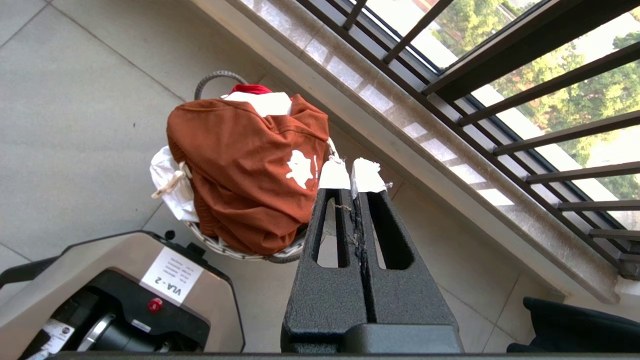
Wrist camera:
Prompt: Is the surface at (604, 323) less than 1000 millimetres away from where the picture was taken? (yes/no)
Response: yes

